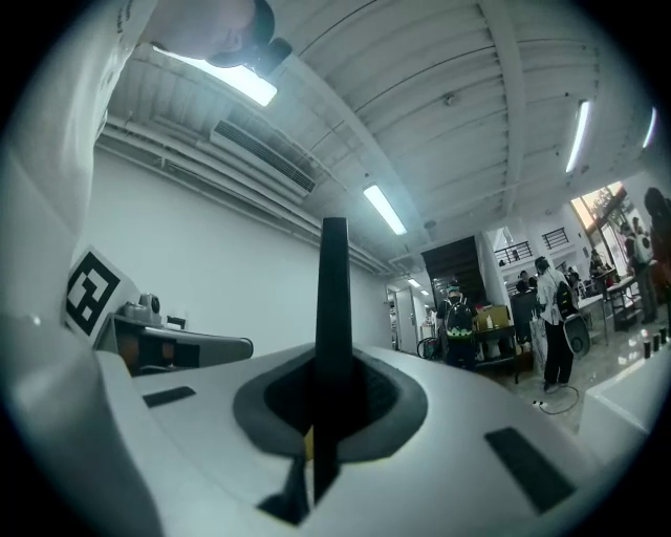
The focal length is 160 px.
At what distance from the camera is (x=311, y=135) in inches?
52.43

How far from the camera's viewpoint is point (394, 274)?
4407 millimetres

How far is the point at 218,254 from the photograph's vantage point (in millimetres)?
1521

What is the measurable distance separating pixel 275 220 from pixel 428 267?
3560 mm

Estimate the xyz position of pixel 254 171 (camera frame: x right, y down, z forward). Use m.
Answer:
(-0.882, -1.065, 1.489)

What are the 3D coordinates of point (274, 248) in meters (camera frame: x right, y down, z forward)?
(-0.822, -0.270, 2.091)

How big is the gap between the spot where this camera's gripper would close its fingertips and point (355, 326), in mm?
2984

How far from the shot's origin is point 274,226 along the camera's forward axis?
209.0cm

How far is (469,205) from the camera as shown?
211.2cm

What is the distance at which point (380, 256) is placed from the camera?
3.872 meters

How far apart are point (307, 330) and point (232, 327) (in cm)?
99.3

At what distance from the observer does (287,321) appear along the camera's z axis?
1908 millimetres

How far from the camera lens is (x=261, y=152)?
4.392 ft

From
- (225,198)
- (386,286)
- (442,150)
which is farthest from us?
(386,286)

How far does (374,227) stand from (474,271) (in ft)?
9.257

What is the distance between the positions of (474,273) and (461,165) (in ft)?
9.343

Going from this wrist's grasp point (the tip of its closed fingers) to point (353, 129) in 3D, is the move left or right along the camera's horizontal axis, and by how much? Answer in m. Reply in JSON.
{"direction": "right", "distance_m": 0.187}

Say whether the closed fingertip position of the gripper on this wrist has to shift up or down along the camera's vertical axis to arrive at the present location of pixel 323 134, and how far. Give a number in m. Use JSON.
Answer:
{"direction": "up", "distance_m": 1.399}

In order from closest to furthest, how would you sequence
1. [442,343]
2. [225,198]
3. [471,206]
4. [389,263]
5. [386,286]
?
[225,198] → [471,206] → [442,343] → [389,263] → [386,286]

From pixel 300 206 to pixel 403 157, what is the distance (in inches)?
60.80

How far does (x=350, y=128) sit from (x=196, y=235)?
1947mm

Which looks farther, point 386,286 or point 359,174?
point 386,286

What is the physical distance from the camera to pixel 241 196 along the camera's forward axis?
179.9 centimetres

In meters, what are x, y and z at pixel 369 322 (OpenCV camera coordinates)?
(0.778, 1.201, 3.316)

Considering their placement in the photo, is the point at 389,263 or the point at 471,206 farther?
the point at 389,263

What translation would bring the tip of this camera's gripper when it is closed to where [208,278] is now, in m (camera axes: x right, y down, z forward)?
(-1.287, 0.058, 1.272)

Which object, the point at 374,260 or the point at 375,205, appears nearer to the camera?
the point at 375,205
